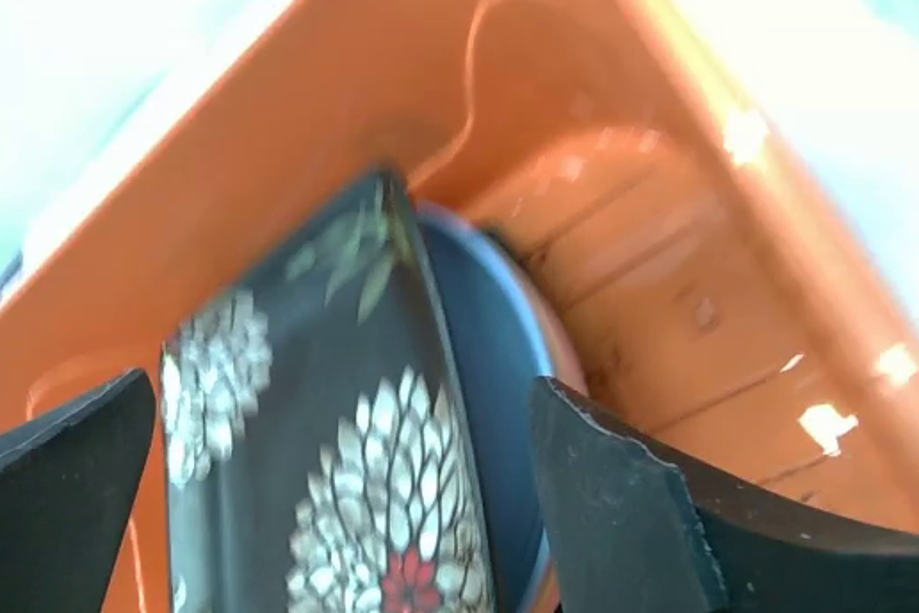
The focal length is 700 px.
Measured from the fingertips, the blue plate at <501, 359> is 11.1 cm away.
